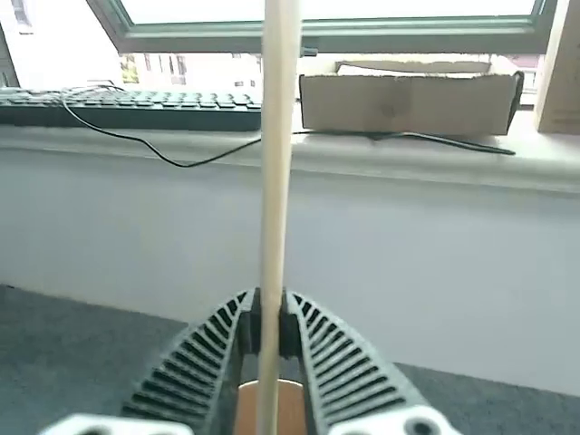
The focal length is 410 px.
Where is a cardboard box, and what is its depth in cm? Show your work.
Location: (408, 95)
Edge pixels: (301, 96), (519, 96)
Size in pixels = 519 - 301 = 218 px
True size ~ 17.9 cm
Depth = focal length * true size / size in pixels = 410 * 17.9 / 218 = 33.7 cm
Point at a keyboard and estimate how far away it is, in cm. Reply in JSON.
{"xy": [128, 99], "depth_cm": 44.9}
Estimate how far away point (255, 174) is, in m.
0.430
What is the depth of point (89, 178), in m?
0.501
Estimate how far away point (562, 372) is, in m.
0.428
